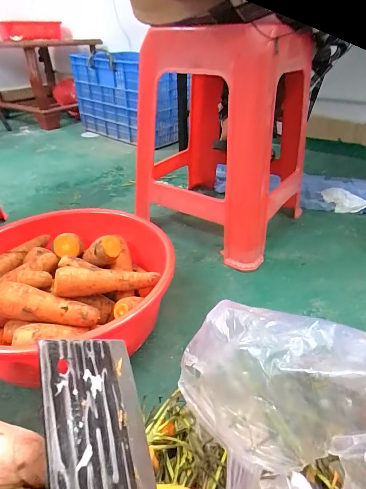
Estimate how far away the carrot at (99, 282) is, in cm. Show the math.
Edge pixels: (54, 280), (158, 280)
True size ≈ 16.9 cm
Apparent size = 158 - 54 = 104 px
Focal length ≈ 310 px
Depth = focal length * true size / apparent size = 310 * 16.9 / 104 = 50.4 cm
